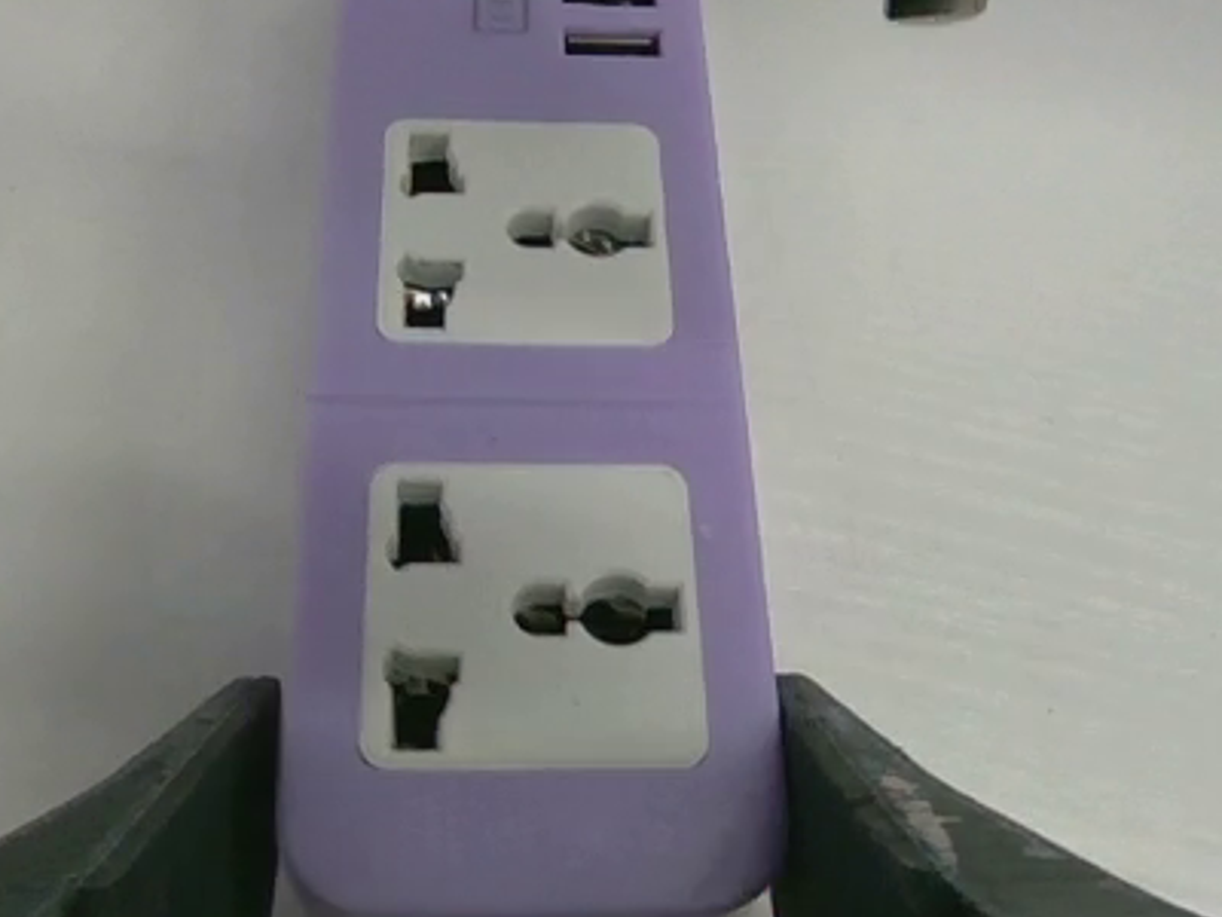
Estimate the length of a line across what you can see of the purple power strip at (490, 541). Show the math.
Physical size ≈ 4.8 cm
Edge pixels: (300, 541), (759, 541)
Apparent size = 759 − 300 = 459 px
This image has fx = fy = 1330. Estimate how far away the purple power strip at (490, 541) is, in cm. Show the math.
Distance = focal length × physical size / apparent size = 1330 × 4.8 / 459 = 13.9 cm
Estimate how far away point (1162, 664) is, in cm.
17.1
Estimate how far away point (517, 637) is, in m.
0.13
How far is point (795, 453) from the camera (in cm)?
18.2
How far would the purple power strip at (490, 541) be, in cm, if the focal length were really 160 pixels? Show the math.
Distance = focal length × physical size / apparent size = 160 × 4.8 / 459 = 1.7 cm
